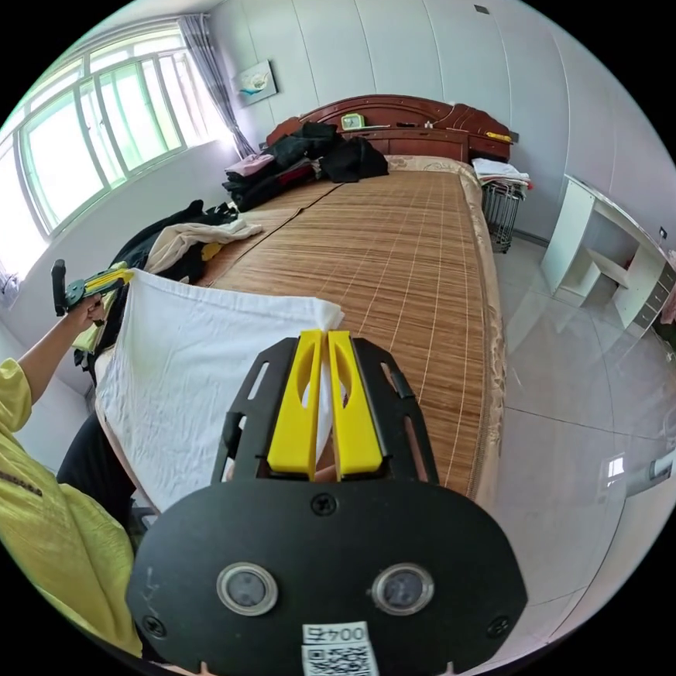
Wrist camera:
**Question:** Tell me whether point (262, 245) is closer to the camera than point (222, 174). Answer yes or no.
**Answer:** Yes

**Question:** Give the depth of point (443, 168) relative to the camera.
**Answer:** Looks like 107.0 cm.

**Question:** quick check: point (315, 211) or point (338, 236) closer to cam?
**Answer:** Point (338, 236) is nearer the lens.

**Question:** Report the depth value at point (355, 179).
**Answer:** It's about 108.3 cm away.

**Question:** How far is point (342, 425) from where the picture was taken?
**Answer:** Estimated at 7.0 cm.

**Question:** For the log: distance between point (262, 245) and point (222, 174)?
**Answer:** Around 180.3 cm.

